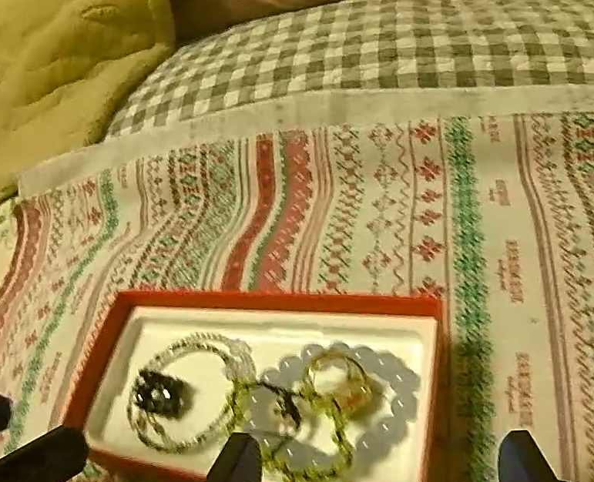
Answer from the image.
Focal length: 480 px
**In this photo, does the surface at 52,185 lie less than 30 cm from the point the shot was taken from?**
no

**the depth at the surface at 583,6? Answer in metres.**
0.396

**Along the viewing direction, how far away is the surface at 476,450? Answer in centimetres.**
19.3

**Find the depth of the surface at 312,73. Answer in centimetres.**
39.5

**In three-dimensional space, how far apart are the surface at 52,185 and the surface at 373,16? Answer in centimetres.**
36.1

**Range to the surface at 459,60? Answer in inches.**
14.1

